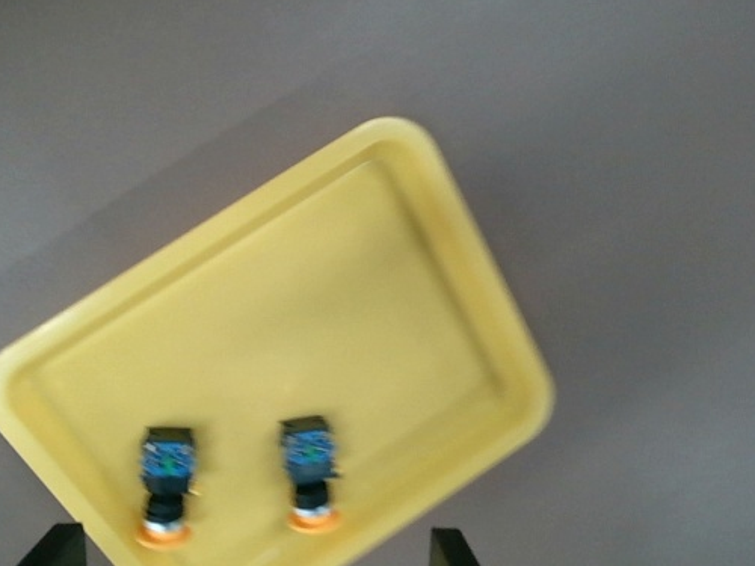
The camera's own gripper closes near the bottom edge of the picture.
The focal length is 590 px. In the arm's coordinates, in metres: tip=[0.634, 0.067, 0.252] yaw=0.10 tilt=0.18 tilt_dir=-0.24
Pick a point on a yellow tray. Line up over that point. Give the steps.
Yellow tray: at (340, 295)
Going straight down, the gripper lands at: (222, 349)
Error right in the image ≈ 0.086 m
Error up in the image ≈ 0.036 m
Image right, in the arm's axes = (cos(yaw), sin(yaw)) = (cos(0.10), sin(0.10)) = (0.995, 0.100)
Image up, in the arm's axes = (-sin(yaw), cos(yaw)) = (-0.100, 0.995)
Move = error right × image right + error up × image up = 0.086 × (0.995, 0.100) + 0.036 × (-0.100, 0.995) = (0.082, 0.044) m
New position = tip + move = (0.634, 0.067) + (0.082, 0.044) = (0.716, 0.111) m
Distance to move = √(0.082² + 0.044²) = 0.093 m
Lined up already (within 0.02 m)? 0.093 ≥ 0.02, so no
